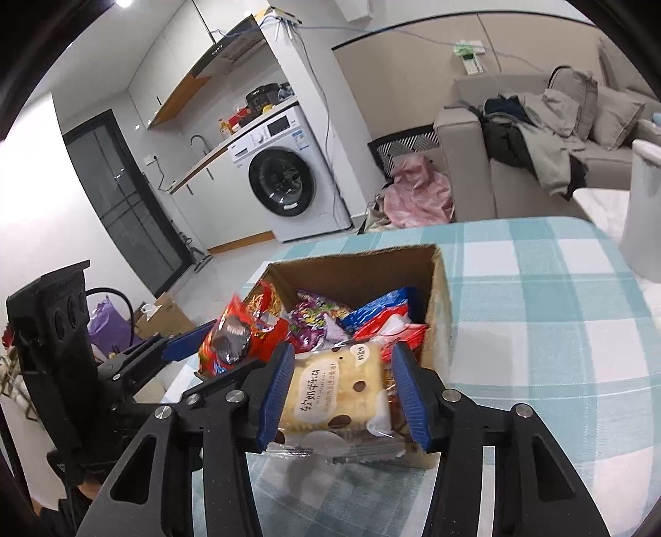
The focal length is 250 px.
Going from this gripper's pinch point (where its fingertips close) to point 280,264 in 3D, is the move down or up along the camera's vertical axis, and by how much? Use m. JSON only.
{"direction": "up", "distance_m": 0.063}

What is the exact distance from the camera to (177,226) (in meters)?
2.358

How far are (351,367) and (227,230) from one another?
8.229 ft

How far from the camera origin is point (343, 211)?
167.4cm

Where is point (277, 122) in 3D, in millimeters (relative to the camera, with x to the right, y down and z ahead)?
(-400, -1009, 1297)

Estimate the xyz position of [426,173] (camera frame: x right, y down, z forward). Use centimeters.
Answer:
(59.9, -80.3, 161.1)

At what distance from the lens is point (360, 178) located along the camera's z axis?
5.070 feet

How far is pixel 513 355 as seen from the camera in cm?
21.2

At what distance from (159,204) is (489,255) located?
301.2cm

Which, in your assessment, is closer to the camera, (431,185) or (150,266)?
(431,185)

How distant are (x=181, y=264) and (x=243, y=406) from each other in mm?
3011

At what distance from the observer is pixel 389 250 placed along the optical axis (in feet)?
0.773

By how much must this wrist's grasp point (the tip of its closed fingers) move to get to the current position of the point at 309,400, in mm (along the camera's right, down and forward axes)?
(-19, 25, -3)

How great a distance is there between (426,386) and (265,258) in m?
2.005

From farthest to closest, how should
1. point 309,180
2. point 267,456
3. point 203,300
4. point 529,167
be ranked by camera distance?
point 203,300 → point 309,180 → point 529,167 → point 267,456

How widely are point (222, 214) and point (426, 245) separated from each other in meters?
2.362

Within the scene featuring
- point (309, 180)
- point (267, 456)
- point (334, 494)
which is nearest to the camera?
point (334, 494)

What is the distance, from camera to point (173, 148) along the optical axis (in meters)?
2.139

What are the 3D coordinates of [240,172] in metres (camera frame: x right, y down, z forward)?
(-0.760, -0.850, 1.647)

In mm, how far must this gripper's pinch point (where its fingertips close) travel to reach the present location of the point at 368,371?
19

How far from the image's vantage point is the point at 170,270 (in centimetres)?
235.1

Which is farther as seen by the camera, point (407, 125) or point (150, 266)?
point (150, 266)

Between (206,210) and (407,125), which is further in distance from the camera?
(206,210)

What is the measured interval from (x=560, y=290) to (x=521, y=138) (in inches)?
37.60

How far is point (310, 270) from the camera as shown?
29.0cm

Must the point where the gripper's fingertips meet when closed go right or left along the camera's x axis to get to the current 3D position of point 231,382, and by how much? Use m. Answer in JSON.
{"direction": "left", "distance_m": 0.058}

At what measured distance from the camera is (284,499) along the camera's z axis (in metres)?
0.184
